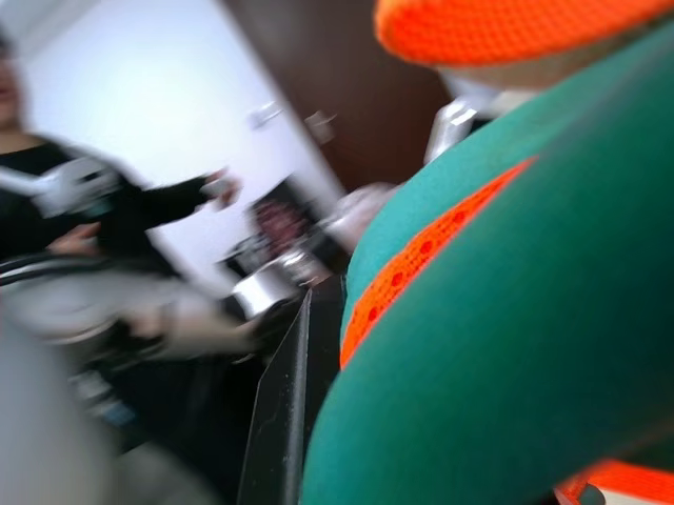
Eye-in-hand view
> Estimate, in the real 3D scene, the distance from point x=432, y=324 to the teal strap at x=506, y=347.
1.1 cm.
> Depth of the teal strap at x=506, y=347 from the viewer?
5.6 cm.
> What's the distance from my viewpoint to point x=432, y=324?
6.2 cm.
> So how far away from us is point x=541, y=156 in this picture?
6.2 cm.
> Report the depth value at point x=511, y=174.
6.7 cm.
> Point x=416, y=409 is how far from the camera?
6.0 cm.
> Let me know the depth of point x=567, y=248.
5.4 cm.
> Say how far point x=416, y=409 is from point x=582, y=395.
2.3 cm.
